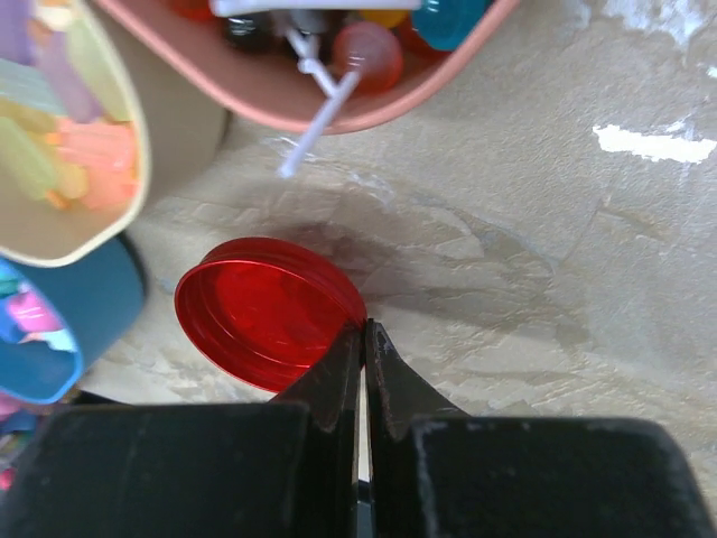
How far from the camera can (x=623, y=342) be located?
14.2 centimetres

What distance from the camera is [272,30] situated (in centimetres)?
9.4

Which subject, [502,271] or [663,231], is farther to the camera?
[502,271]

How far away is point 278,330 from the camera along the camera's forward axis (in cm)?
15.8

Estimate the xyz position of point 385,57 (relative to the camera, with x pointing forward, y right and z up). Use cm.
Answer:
(8.8, 0.4, 4.4)

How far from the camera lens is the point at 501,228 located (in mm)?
133

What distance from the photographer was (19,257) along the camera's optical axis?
14.0 centimetres

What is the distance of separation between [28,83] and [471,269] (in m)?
0.155

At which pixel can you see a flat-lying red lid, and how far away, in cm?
[270, 325], 15.8 cm

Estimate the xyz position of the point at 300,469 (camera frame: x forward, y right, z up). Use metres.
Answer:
(0.036, -0.005, -0.016)

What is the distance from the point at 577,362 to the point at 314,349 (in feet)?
0.304

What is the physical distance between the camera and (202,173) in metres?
0.155

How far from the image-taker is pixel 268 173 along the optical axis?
0.482 ft

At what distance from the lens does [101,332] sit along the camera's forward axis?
0.179 meters

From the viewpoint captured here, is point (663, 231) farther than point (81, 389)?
No

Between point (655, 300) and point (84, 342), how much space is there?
7.95 inches

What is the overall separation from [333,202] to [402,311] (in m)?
0.048

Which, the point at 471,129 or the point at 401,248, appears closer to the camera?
the point at 471,129
